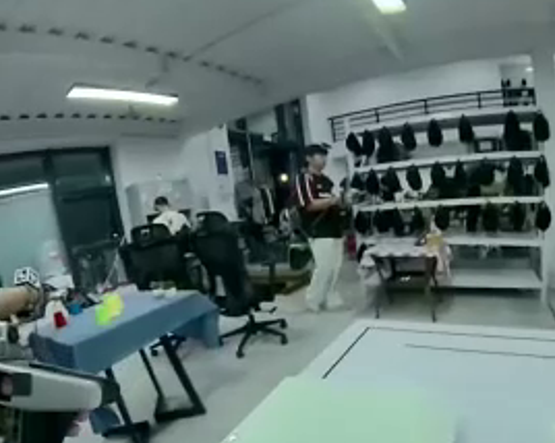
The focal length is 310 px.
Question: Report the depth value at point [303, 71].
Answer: ~4144 mm

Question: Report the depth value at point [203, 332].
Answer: ~1656 mm

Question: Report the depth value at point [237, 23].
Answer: ~2877 mm

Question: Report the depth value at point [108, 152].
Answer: ~4804 mm

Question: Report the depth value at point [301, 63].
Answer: ~3940 mm

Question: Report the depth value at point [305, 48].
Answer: ~3554 mm

